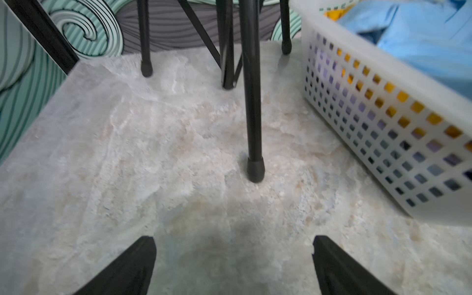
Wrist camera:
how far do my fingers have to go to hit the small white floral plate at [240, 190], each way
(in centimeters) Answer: No small white floral plate in view
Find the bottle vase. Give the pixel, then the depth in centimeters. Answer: Not found
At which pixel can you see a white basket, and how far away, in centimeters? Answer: [358, 119], 15.6 cm
